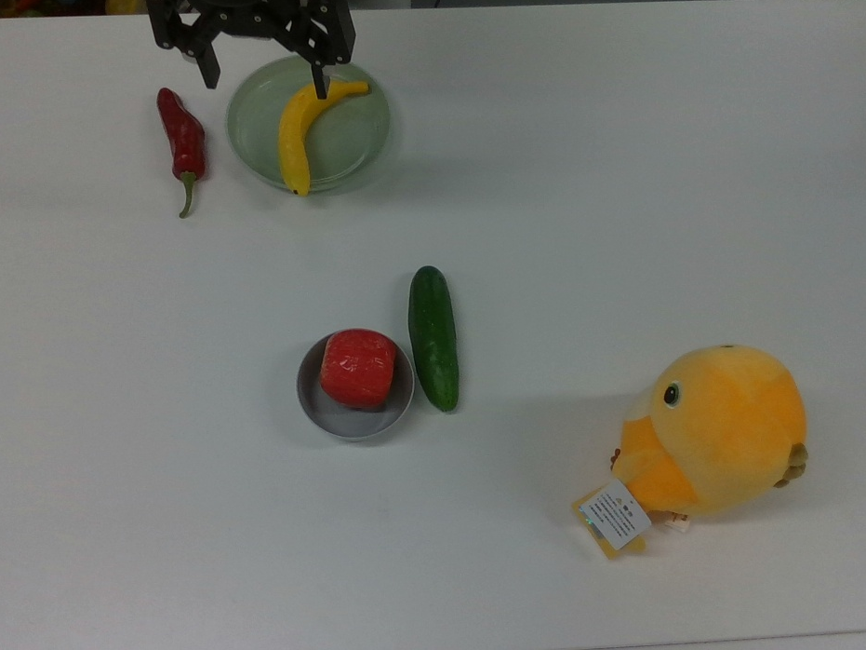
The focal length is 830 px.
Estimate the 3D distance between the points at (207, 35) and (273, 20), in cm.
5.6
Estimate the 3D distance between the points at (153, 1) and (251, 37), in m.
0.073
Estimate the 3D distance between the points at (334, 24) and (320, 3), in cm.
2.0
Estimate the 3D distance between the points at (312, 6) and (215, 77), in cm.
12.7
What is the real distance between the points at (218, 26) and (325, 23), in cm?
8.0
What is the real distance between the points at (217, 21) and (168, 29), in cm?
4.8
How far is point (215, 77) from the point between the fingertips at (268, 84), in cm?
4.4
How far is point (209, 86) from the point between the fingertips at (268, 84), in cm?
4.7
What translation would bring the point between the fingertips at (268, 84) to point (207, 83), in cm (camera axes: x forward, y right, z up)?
-0.8, -4.8, -0.2
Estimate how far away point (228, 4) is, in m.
0.562
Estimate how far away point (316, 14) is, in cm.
59.6
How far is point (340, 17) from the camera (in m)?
0.606
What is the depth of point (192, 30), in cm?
64.6
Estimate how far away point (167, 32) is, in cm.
62.8
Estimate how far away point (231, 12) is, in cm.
60.1
